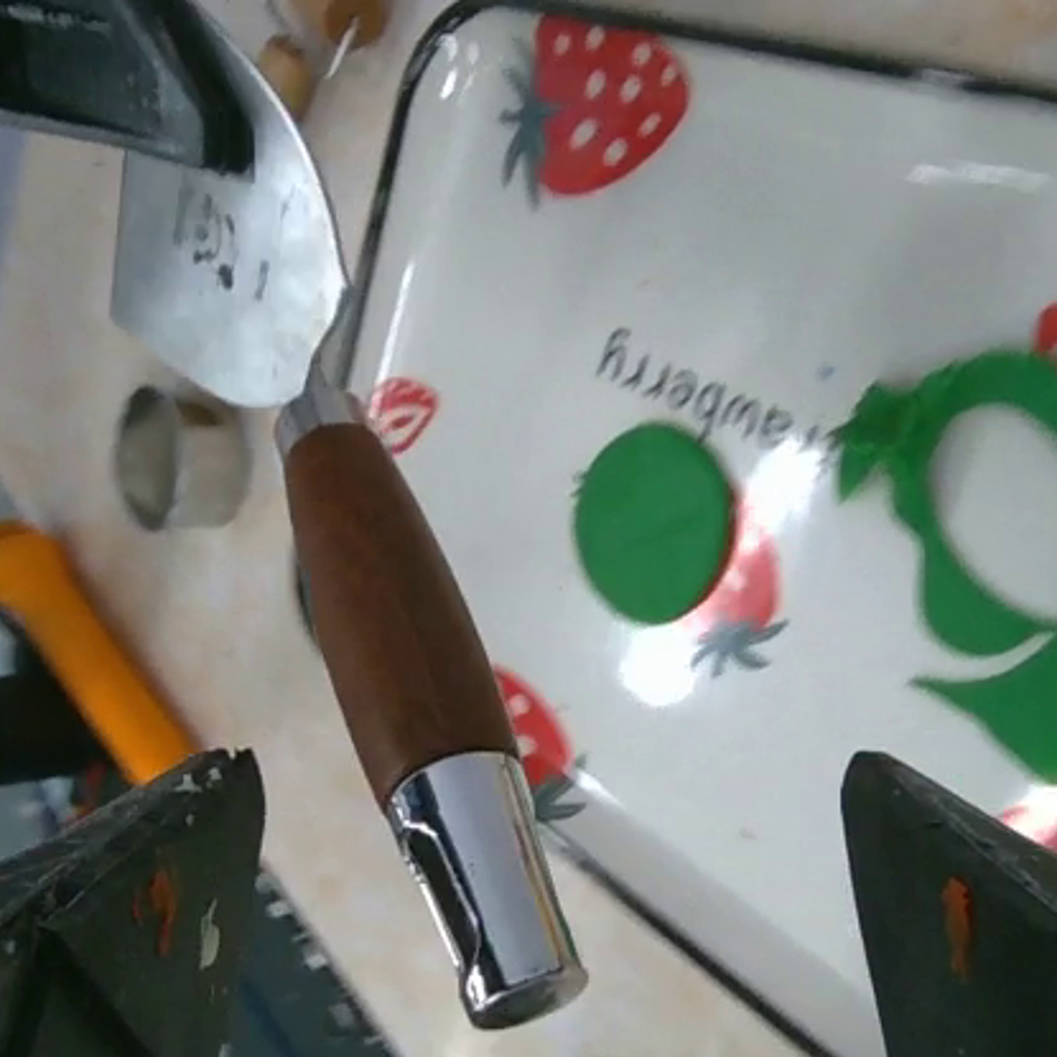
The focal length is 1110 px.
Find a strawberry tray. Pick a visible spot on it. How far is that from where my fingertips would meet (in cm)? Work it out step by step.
Where the fingertips would meet: pixel (546, 771), depth ≈ 14.9 cm
Strawberry tray: pixel (915, 383), depth ≈ 30.2 cm
Forward = object depth - fingertip depth = 30.2 - 14.9 = 15.3 cm
Right of the fingertips ≈ 9.7 cm
Down from the fingertips ≈ -8.5 cm
Distance = √(forward² + right² + down²) = √(15.3² + 9.7² + (-8.5)²) = 20.0 cm
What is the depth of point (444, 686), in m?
0.158
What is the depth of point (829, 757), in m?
0.329
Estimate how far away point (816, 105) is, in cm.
31.7
